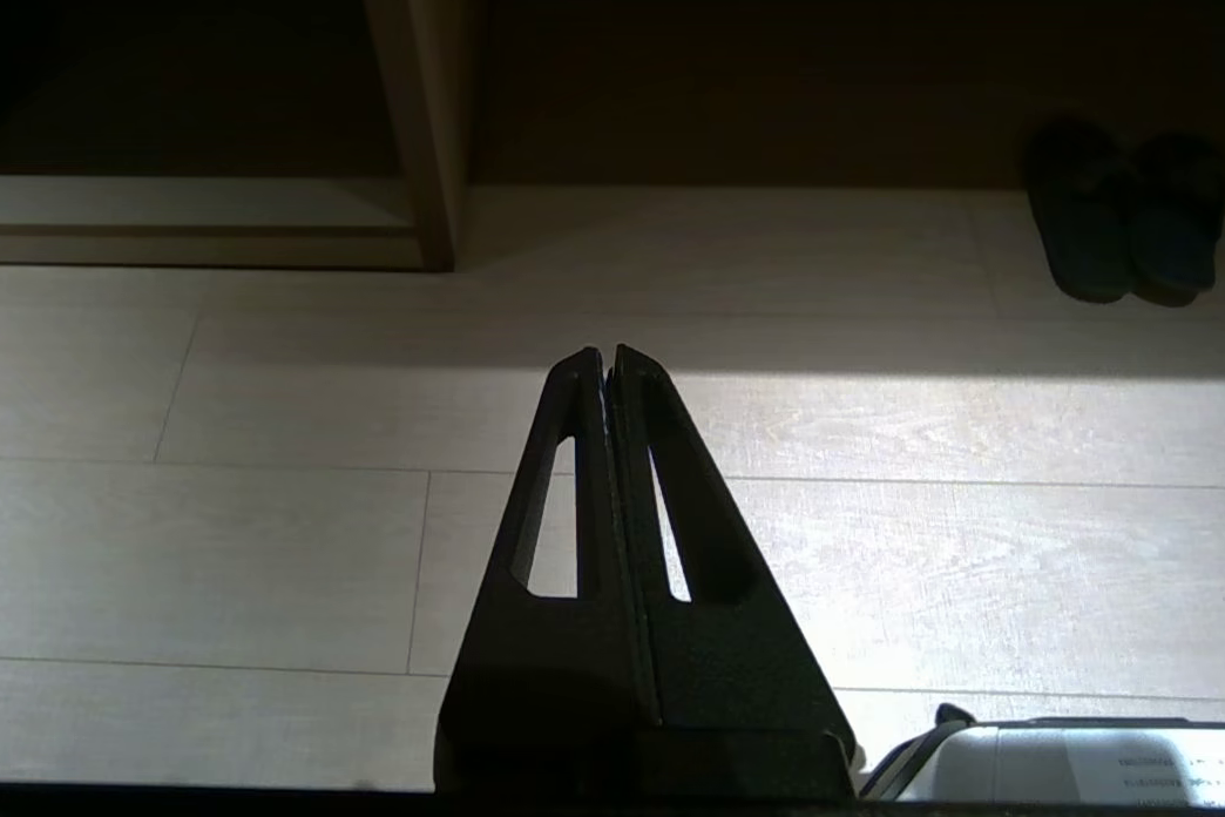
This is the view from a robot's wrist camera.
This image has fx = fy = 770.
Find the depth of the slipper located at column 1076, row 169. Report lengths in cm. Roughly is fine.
Around 89 cm.
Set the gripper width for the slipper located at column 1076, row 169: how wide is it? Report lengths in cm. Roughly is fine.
About 10 cm.
